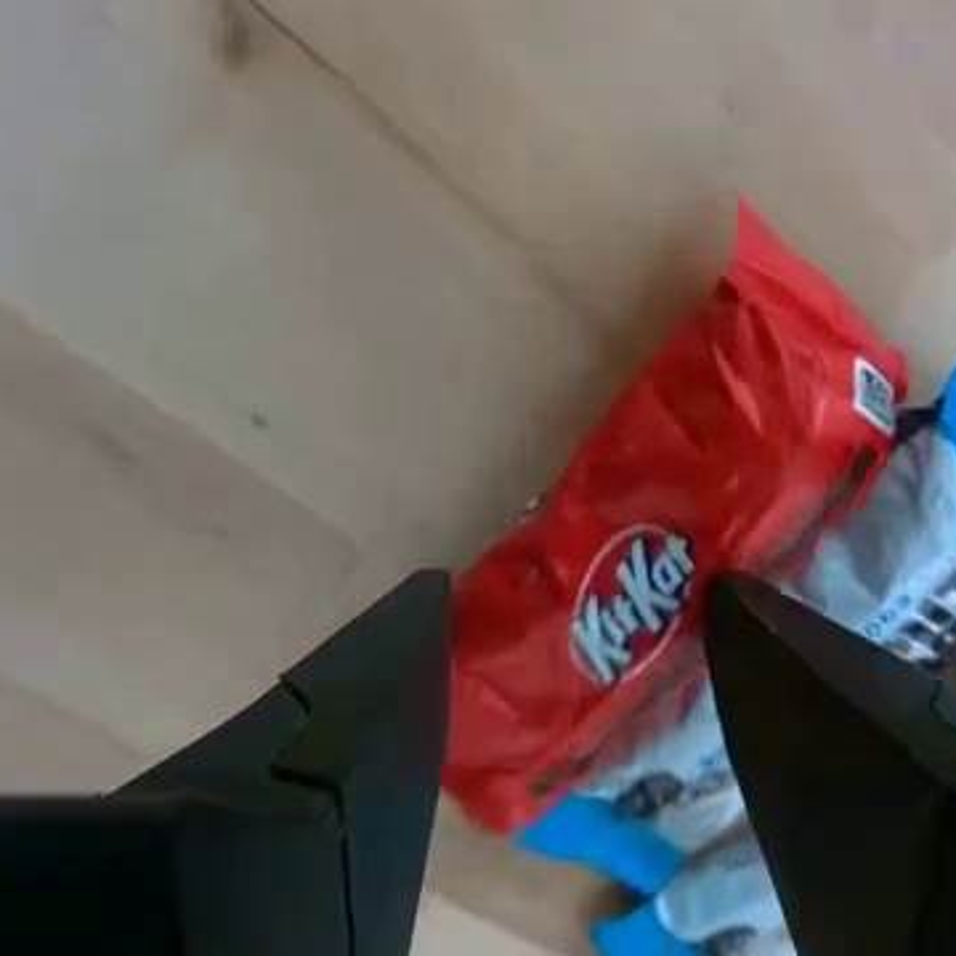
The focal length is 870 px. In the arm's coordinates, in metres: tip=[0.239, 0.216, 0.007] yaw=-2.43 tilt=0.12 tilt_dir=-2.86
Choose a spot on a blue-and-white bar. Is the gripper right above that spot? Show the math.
Blue-and-white bar: at (946, 543)
Spot straight below the gripper: (605, 620)
Error right in the image ≈ 0.042 m
Error up in the image ≈ 0.010 m
Image right, in the arm's axes = (cos(yaw), sin(yaw)) = (cos(-2.43), sin(-2.43)) = (-0.757, -0.653)
Image up, in the arm's axes = (-sin(yaw), cos(yaw)) = (0.653, -0.757)
Move = error right × image right + error up × image up = 0.042 × (-0.757, -0.653) + 0.010 × (0.653, -0.757) = (-0.025, -0.035) m
Goal = tip + move = (0.239, 0.216) + (-0.025, -0.035) = (0.214, 0.181) m
Distance to move = √((-0.025)² + (-0.035)²) = 0.043 m
Lined up (within 0.02 m)? 0.043 ≥ 0.02, so no
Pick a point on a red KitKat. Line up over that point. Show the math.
Red KitKat: at (665, 574)
Spot straight below the gripper: (605, 620)
Error right in the image ≈ 0.007 m
Error up in the image ≈ 0.008 m
Image right, in the arm's axes = (cos(yaw), sin(yaw)) = (cos(-2.43), sin(-2.43)) = (-0.757, -0.653)
Image up, in the arm's axes = (-sin(yaw), cos(yaw)) = (0.653, -0.757)
Move = error right × image right + error up × image up = 0.007 × (-0.757, -0.653) + 0.008 × (0.653, -0.757) = (0.000, -0.011) m
Goal = tip + move = (0.239, 0.216) + (0.000, -0.011) = (0.239, 0.205) m
Distance to move = √(0.000² + (-0.011)²) = 0.011 m
Lined up before the move (within 0.02 m)? 0.011 < 0.02, so yes
